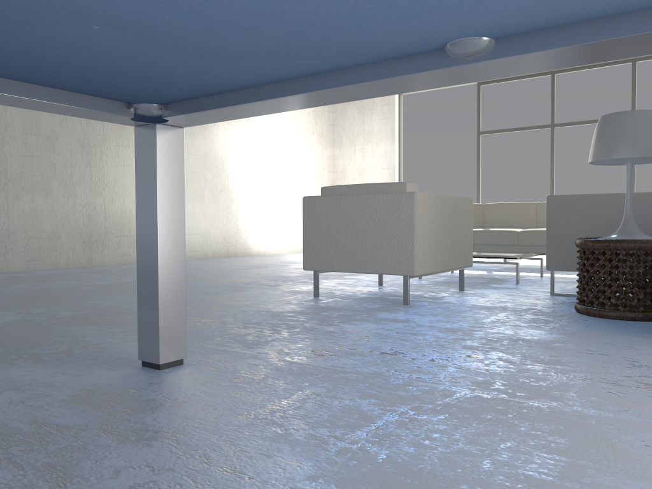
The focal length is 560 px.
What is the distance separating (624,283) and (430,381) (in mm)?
1412

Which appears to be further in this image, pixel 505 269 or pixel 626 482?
pixel 505 269

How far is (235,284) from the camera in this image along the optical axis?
13.2 ft

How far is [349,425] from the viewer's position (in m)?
1.19

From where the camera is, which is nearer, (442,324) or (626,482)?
(626,482)

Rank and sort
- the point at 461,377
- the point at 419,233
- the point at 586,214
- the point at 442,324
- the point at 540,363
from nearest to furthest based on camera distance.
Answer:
the point at 461,377, the point at 540,363, the point at 442,324, the point at 419,233, the point at 586,214

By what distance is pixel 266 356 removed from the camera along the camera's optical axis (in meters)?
1.82

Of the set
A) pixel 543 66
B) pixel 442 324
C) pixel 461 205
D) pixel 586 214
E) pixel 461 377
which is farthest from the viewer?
pixel 461 205

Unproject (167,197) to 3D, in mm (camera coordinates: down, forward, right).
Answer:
(-137, 1654, -463)

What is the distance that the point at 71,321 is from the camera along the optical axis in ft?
8.26

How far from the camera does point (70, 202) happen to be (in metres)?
5.74

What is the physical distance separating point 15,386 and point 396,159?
7.79 metres

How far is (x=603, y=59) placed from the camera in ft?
3.33

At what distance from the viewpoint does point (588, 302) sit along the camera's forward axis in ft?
8.53

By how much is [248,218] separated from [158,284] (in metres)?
6.29

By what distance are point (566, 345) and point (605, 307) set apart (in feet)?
2.27

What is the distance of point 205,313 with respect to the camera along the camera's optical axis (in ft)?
8.92

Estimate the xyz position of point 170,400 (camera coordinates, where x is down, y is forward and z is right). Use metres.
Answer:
(0.38, 1.37, -0.38)

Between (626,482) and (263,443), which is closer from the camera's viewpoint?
(626,482)

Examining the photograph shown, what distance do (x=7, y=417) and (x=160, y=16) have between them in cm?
94

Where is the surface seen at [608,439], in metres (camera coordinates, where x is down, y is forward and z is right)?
(0.38, 1.11, 0.55)

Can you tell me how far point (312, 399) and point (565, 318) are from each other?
161 centimetres

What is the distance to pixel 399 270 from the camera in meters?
2.98
